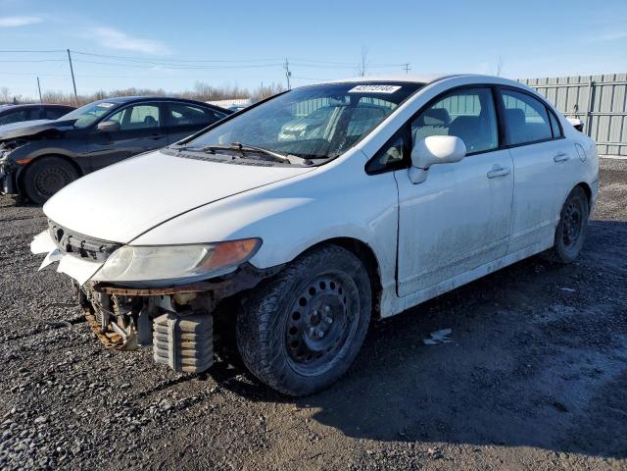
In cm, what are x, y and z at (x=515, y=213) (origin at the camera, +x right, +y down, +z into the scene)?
(153, -17, 402)

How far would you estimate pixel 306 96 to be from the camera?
404 centimetres

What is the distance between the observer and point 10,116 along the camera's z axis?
12.4 m

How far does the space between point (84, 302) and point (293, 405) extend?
4.33ft

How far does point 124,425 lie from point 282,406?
796 millimetres

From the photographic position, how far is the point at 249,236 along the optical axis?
96.7 inches

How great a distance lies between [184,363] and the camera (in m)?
2.46

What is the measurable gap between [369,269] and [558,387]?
4.12 ft

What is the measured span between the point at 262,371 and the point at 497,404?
4.17 ft

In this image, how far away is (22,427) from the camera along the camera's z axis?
2.63m

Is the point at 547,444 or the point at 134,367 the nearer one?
the point at 547,444

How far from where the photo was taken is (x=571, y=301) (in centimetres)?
427

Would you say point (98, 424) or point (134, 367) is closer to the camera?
point (98, 424)

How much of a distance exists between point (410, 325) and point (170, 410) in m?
1.79

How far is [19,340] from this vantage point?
11.7 ft

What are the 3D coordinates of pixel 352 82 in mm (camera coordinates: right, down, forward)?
(284, -1117, 3912)

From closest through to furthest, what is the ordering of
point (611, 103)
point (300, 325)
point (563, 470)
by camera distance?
point (563, 470)
point (300, 325)
point (611, 103)

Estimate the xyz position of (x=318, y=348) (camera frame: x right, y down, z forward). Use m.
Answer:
(0.03, 0.62, 2.92)

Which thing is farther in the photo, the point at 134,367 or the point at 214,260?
the point at 134,367

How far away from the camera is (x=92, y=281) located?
2.46m

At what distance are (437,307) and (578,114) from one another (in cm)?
1328

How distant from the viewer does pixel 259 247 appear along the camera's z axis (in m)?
2.47

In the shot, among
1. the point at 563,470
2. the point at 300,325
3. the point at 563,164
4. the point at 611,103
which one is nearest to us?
the point at 563,470
